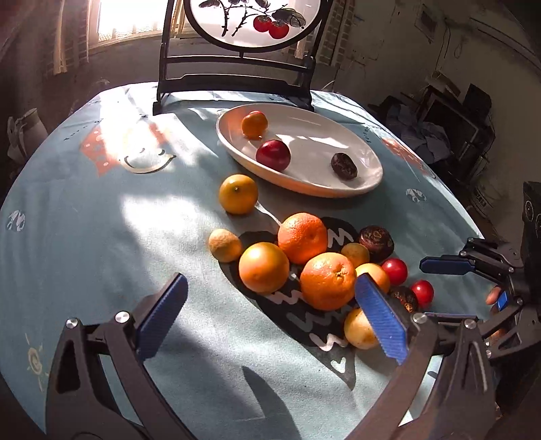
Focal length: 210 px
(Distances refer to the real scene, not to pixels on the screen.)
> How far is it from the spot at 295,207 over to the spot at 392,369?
19.5 centimetres.
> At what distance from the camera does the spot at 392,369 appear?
12.0 centimetres.
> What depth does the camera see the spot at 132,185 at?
19.4 centimetres.
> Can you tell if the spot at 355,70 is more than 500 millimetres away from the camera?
Yep.
